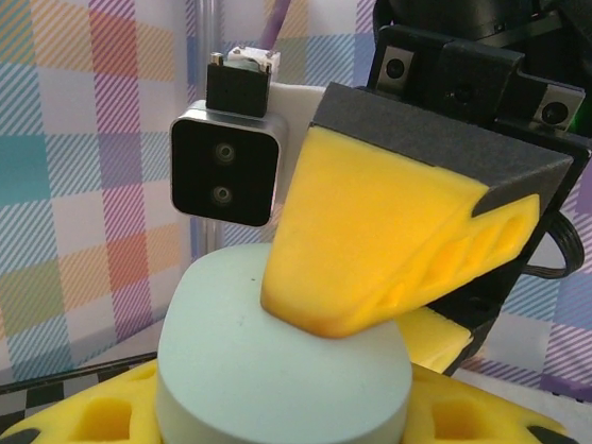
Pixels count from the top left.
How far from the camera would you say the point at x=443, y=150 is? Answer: 7.4 centimetres
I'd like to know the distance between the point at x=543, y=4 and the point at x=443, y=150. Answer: 14.7 centimetres
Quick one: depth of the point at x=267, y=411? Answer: 5.2 centimetres
